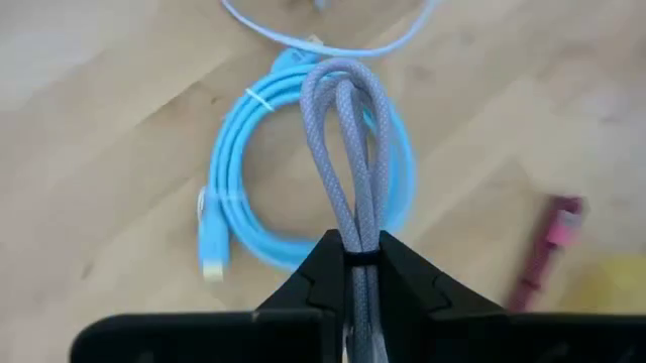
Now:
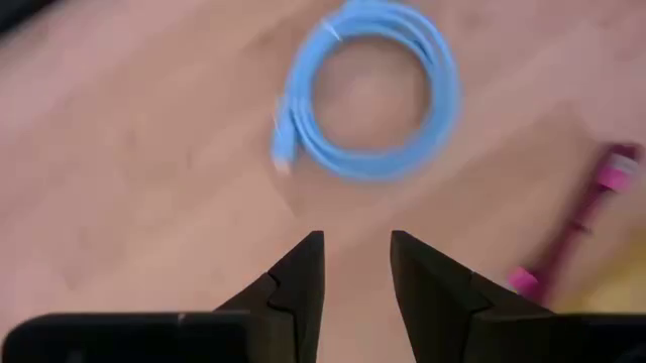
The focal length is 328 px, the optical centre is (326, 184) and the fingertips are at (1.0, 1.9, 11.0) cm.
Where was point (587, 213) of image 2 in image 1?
[538, 270]
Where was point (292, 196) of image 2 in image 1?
[228, 296]
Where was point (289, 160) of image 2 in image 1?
[222, 263]
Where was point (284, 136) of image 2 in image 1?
[213, 238]
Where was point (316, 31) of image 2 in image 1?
[241, 104]
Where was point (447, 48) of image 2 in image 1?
[396, 112]
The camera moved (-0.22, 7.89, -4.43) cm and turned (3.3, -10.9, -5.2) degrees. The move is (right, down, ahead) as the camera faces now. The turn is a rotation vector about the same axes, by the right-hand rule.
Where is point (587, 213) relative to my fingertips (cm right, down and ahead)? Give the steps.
In image 1: (538, 270)
Lens distortion: small
With the camera's turn undone = (538, 270) rotated by (-3.3, 10.9, 5.2) degrees = (634, 332)
Shift in y = 332 - 213 = 119 px
Pixels from centre = 332 - 184 = 148 px
Depth = (focal length * move down - pixels from centre * move ahead) / shift = (328 * 7.89 - 148 * (-4.43)) / 119 = (2587.92 - (-655.64)) / 119 = 3243.56 / 119 = 27.3 cm
Right of the camera ≈ 22.1 cm
Down from the camera ≈ 2.4 cm
Offset = (right, down, depth) - fingertips = (22.1, 2.4, 27.3) - (1.0, 1.9, 11.0) = (21.1, 0.5, 16.3) cm
Between the fingers? no
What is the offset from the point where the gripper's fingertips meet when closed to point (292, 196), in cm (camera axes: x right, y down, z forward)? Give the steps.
In image 1: (228, 296)
Lens distortion: small
With the camera's turn undone = (228, 296) rotated by (-3.3, 10.9, 5.2) degrees = (281, 306)
Shift in y = 306 - 196 = 110 px
Pixels from centre = 306 - 184 = 122 px
Depth = (focal length * move down - pixels from centre * move ahead) / shift = (328 * 7.89 - 122 * (-4.43)) / 110 = (2587.92 - (-540.46)) / 110 = 3128.38 / 110 = 28.4 cm
Right of the camera = (x - centre x) * depth / focal length = (292 - 326) * 28.4 / 328 = -2.9 cm
Down from the camera = (y - centre y) * depth / focal length = (196 - 184) * 28.4 / 328 = 1.0 cm
Offset = (right, down, depth) - fingertips = (-2.9, 1.0, 28.4) - (1.0, 1.9, 11.0) = (-3.9, -0.9, 17.4) cm
Between the fingers? no
